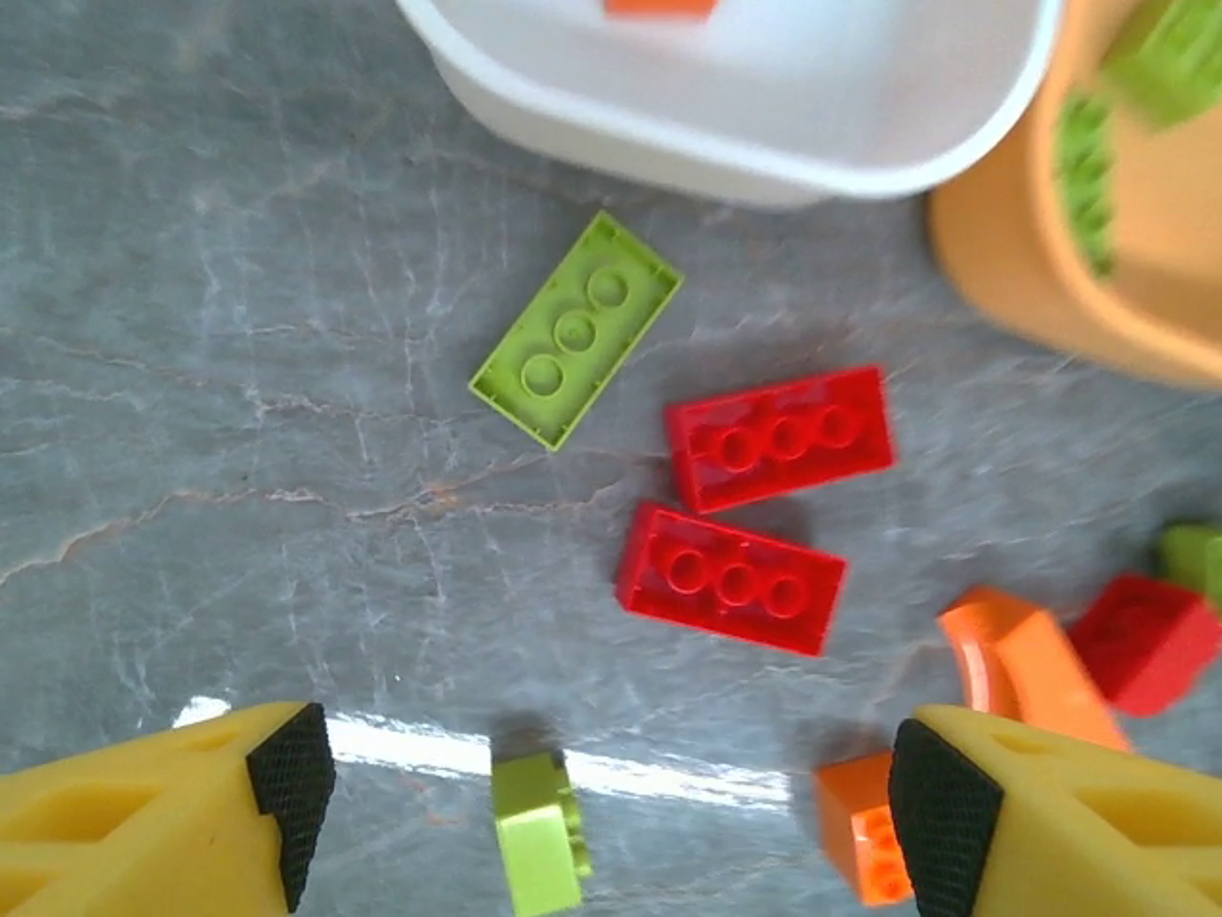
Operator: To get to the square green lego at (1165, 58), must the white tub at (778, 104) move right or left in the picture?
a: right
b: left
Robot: a
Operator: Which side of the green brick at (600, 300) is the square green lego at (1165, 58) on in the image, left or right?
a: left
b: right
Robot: b
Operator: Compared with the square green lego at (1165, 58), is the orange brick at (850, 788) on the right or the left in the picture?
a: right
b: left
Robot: b
